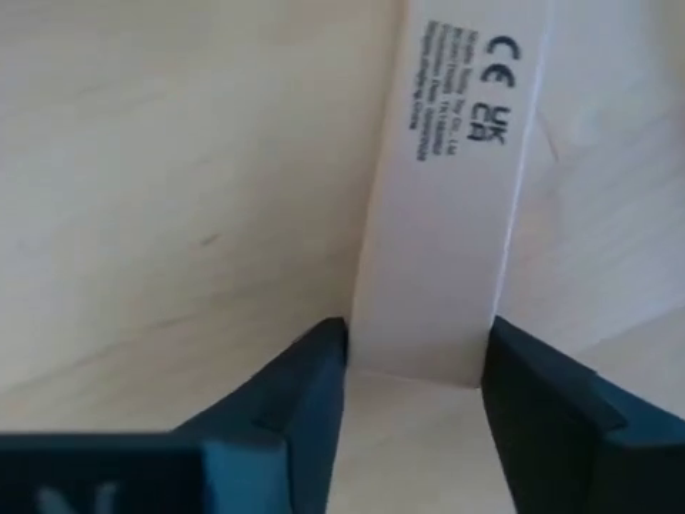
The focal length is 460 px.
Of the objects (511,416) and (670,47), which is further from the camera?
(670,47)

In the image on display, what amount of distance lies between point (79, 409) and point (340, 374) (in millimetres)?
63

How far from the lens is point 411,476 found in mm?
113

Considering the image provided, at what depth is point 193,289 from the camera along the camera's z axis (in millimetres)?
105

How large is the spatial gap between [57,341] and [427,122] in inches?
3.64

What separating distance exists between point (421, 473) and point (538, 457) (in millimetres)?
46

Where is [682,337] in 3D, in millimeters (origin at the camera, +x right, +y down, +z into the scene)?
(89, 21, 113)

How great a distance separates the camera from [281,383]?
0.227 ft

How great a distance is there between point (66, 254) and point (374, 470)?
0.087 meters

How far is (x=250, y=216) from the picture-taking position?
10.4 cm

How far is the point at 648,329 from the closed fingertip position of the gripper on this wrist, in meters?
0.061

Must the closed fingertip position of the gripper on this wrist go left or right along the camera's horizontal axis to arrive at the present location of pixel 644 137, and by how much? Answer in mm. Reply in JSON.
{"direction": "right", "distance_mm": 57}

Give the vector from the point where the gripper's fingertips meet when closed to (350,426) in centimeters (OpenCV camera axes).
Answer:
(-1.6, 2.3, 0.3)

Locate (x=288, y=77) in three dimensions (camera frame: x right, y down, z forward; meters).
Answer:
(-0.012, -0.039, 0.101)

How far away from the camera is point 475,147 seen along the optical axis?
8.7 centimetres

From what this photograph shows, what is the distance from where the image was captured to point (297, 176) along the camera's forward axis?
0.340ft

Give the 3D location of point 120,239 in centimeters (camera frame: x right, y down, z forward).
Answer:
(-4.8, -0.4, 10.3)

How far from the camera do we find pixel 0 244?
102mm

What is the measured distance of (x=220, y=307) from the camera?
10.6 cm

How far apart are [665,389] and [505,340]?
6.3cm

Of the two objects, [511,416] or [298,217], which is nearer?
[511,416]

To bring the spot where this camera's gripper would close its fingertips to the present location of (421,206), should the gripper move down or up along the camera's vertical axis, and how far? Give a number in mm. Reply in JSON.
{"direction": "up", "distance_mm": 28}

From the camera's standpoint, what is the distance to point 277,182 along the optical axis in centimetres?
10.4

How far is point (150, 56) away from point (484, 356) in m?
0.095
